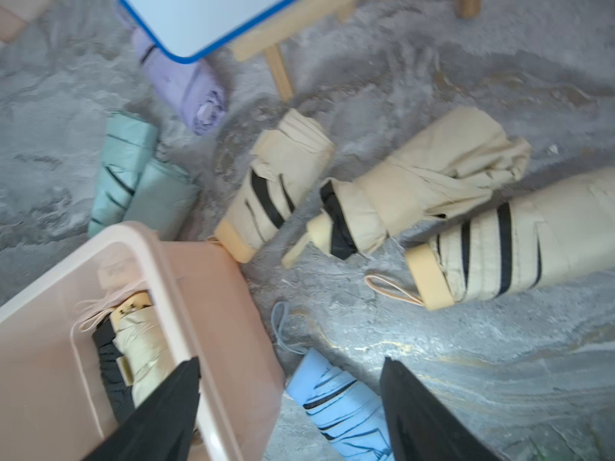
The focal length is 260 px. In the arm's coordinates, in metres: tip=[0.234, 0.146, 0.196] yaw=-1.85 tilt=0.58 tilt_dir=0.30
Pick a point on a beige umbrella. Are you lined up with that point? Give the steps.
Beige umbrella: at (444, 173)
Going straight down, the gripper lands at: (353, 281)
Offset right in the image ~ 0.074 m
Offset up in the image ~ 0.091 m
Image right, in the arm's axes = (cos(yaw), sin(yaw)) = (cos(-1.85), sin(-1.85)) = (-0.276, -0.961)
Image up, in the arm's axes = (-sin(yaw), cos(yaw)) = (0.961, -0.276)
Move = offset right * image right + offset up * image up = 0.074 * (-0.276, -0.961) + 0.091 * (0.961, -0.276) = (0.067, -0.096) m
New position = tip + move = (0.234, 0.146) + (0.067, -0.096) = (0.301, 0.050) m
Length of the move = sqrt(0.067**2 + (-0.096)**2) = 0.117 m
Lined up (within 0.02 m)? 0.117 >= 0.02, so no
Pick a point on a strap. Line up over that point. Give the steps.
Strap: at (408, 298)
Going straight down, the gripper lands at: (353, 281)
Offset right in the image ~ 0.052 m
Offset up in the image ~ -0.009 m
Image right, in the arm's axes = (cos(yaw), sin(yaw)) = (cos(-1.85), sin(-1.85)) = (-0.276, -0.961)
Image up, in the arm's axes = (-sin(yaw), cos(yaw)) = (0.961, -0.276)
Move = offset right * image right + offset up * image up = 0.052 * (-0.276, -0.961) + (-0.009) * (0.961, -0.276) = (-0.023, -0.047) m
New position = tip + move = (0.234, 0.146) + (-0.023, -0.047) = (0.211, 0.099) m
Length of the move = sqrt((-0.023)**2 + (-0.047)**2) = 0.052 m
Already lined up (within 0.02 m)? 0.052 >= 0.02, so no
